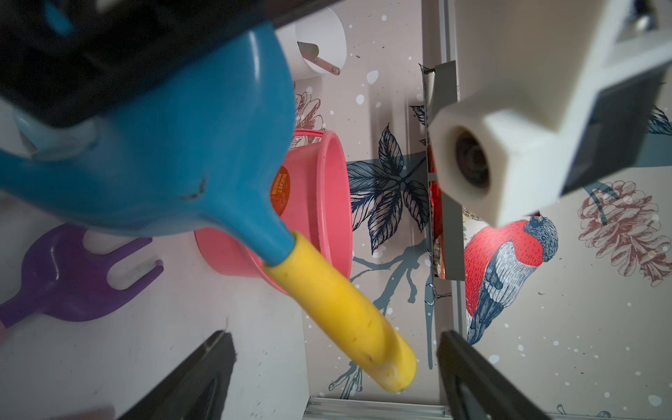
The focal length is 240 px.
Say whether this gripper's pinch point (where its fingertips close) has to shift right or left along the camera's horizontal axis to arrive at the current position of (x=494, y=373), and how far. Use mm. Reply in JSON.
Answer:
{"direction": "right", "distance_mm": 46}

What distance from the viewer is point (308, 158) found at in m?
0.275

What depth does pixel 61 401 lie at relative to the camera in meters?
0.170

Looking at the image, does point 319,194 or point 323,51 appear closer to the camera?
point 319,194

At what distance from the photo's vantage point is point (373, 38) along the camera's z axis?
2.017 feet

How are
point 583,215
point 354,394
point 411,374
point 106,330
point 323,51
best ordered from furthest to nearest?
point 354,394 → point 583,215 → point 323,51 → point 106,330 → point 411,374

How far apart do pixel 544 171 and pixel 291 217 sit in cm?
22.7

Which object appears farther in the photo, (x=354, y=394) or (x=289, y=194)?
(x=354, y=394)

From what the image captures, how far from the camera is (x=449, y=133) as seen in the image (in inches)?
3.08

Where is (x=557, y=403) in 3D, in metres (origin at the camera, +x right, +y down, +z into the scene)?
(0.559, 0.464, 0.596)

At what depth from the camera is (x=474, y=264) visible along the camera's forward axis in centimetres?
62.1

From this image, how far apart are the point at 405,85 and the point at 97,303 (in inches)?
26.50

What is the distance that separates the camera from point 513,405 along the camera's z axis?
5.9 cm

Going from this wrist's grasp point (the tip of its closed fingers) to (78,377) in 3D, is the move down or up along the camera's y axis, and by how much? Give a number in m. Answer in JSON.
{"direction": "down", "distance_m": 0.071}

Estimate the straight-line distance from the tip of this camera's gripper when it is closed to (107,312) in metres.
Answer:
0.201

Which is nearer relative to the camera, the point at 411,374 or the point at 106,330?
the point at 411,374

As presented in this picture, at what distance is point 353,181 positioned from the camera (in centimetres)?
66.4

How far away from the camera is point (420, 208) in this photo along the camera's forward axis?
25.23 inches

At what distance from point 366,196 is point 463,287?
12.69 inches

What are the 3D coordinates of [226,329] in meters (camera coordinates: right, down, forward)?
(-0.164, 0.168, 0.349)

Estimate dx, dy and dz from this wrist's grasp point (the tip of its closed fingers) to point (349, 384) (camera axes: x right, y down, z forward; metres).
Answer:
(0.038, 0.454, 0.623)

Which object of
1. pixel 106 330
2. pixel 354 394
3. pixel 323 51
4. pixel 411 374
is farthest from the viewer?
pixel 354 394

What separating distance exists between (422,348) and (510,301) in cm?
25.9

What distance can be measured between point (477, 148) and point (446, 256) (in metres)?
0.438

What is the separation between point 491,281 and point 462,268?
23.7 centimetres

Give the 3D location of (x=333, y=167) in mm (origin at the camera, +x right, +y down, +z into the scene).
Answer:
(-6, -63, 396)

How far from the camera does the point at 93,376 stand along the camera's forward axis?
190mm
